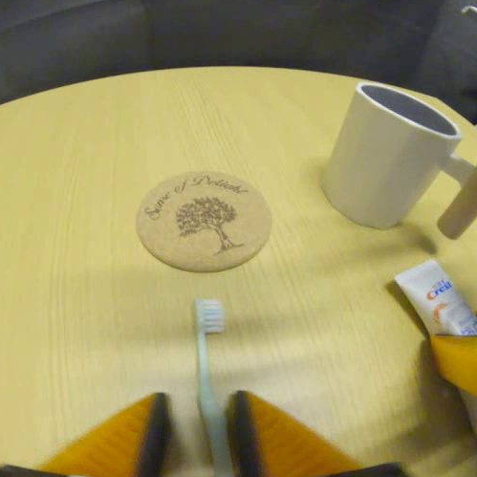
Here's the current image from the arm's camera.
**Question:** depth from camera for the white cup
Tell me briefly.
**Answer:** Somewhere near 15.0 centimeters.

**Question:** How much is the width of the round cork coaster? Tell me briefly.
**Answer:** The round cork coaster: about 10.0 centimeters.

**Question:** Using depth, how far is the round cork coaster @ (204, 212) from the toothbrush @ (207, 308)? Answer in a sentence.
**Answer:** It's about 8.5 centimeters.

